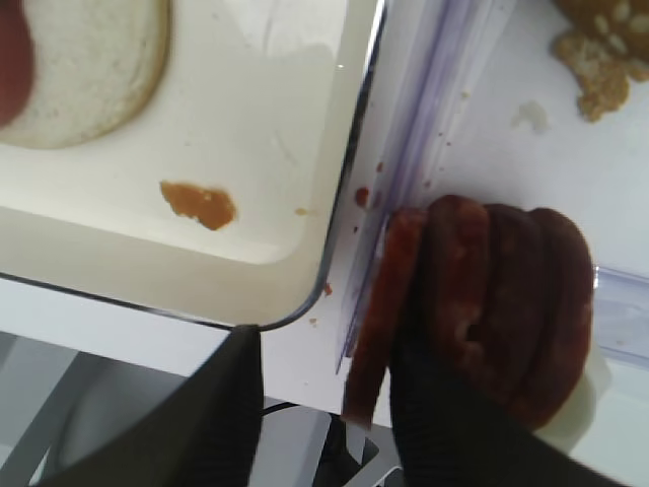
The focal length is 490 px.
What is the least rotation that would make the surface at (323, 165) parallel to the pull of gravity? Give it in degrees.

87 degrees

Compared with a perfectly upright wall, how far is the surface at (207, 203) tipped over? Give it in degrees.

89 degrees

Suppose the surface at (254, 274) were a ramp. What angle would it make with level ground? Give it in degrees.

71 degrees

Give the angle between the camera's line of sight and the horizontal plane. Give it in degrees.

56 degrees

